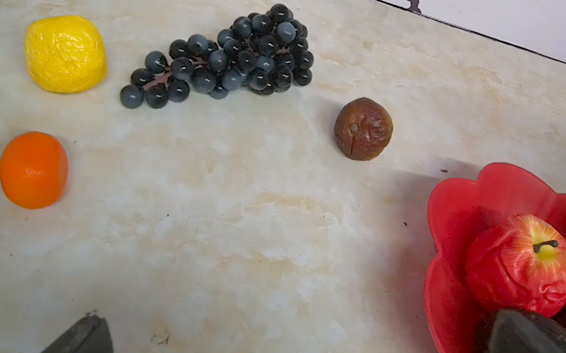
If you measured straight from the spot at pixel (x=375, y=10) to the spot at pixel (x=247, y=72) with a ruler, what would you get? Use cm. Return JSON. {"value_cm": 29.0}
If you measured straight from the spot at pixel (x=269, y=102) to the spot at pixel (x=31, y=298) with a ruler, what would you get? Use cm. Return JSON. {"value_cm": 22.8}
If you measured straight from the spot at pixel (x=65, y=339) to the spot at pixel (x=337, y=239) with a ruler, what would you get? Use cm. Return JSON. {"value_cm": 24.4}
